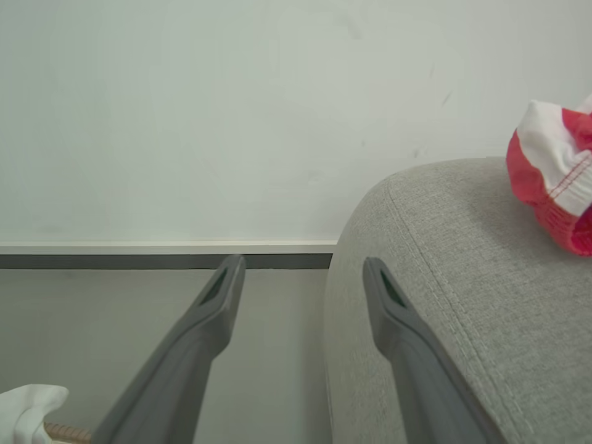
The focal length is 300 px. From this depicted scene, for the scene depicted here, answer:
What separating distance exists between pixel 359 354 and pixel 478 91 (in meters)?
0.456

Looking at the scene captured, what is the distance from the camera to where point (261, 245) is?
599 millimetres

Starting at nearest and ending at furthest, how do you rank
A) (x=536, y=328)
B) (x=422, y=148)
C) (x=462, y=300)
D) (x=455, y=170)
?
(x=536, y=328) → (x=462, y=300) → (x=455, y=170) → (x=422, y=148)

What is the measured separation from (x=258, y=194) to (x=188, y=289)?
9.06 inches

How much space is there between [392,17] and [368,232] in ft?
1.103

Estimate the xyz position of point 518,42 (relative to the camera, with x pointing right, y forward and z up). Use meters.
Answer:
(0.312, 0.419, 0.254)

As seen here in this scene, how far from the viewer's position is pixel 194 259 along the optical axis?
623mm

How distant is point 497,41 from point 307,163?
1.055ft

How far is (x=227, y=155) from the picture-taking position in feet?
1.683

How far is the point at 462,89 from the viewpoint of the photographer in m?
0.455

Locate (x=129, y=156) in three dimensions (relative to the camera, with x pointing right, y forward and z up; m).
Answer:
(-0.274, 0.513, 0.108)

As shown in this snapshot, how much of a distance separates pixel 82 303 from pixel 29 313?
0.087 metres

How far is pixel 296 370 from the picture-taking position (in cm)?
44.5

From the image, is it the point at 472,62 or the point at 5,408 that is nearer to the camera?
the point at 5,408

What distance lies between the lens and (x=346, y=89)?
0.458 m

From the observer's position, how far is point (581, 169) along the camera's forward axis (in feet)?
0.392

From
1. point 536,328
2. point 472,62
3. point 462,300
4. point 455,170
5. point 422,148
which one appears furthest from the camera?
point 422,148

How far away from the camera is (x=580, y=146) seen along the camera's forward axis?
4.99 inches

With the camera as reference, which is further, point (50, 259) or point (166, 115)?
point (50, 259)

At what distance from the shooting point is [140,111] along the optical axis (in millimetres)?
476

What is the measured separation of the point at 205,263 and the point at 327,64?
0.427 m

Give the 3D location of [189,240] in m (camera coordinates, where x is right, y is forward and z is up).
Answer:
(-0.211, 0.603, -0.036)

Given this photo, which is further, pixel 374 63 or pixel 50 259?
pixel 50 259
